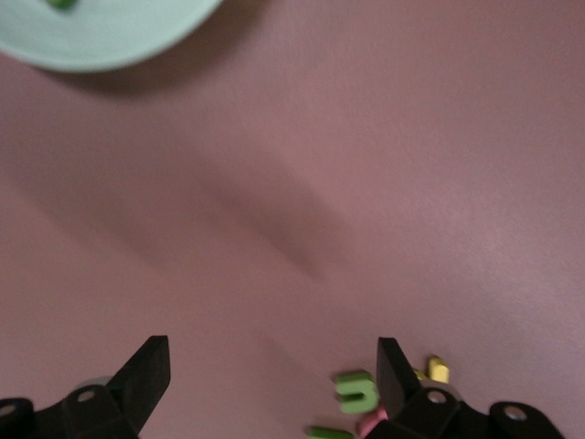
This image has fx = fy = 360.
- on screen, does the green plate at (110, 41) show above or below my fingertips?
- Above.
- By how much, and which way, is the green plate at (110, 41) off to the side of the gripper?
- 8.6 cm left.
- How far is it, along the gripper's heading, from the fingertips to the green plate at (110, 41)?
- 3.1 cm.
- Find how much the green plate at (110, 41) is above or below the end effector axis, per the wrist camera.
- 15.4 cm up.
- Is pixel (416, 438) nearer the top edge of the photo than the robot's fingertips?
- No.
